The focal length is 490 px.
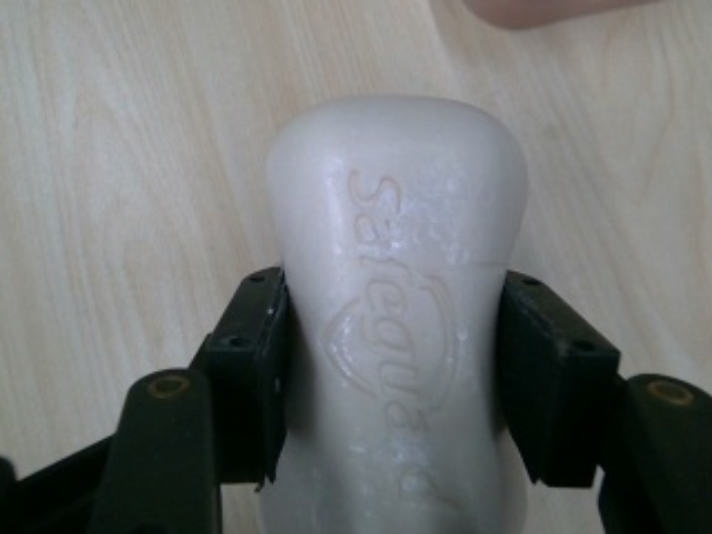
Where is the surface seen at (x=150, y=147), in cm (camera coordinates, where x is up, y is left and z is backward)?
(3.9, 6.7, -15.5)

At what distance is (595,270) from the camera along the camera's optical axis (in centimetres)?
16.3

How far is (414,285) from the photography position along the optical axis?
2.91 inches

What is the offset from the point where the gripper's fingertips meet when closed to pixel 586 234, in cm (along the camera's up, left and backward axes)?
(1.7, -7.2, -5.1)

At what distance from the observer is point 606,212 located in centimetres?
16.4

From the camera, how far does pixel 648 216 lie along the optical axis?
0.165 meters

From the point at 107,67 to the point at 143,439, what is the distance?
0.144 metres

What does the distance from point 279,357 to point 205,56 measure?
0.121 meters

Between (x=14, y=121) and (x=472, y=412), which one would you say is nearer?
(x=472, y=412)

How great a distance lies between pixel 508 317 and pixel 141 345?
0.388 feet

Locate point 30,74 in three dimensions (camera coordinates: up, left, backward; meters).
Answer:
(0.063, 0.107, -0.154)

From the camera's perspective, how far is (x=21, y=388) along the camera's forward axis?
14.9 cm

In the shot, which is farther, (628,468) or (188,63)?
(188,63)

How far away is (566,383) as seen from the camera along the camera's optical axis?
68 millimetres

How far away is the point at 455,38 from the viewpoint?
0.163 metres

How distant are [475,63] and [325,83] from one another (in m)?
0.050

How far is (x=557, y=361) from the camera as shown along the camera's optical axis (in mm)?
68

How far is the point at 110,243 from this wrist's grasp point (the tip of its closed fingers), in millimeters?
94

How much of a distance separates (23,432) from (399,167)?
5.94 inches

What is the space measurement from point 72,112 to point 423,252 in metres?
0.139

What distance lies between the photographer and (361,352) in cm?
7.3

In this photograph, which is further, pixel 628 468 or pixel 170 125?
pixel 170 125

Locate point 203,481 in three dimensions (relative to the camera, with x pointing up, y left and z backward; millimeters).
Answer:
(-23, 16, -50)

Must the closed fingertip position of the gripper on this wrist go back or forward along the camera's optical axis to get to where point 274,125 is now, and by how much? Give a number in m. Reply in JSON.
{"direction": "forward", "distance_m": 0.045}

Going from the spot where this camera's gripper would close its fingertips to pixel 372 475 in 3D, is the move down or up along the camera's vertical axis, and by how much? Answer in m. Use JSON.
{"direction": "down", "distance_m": 0.024}
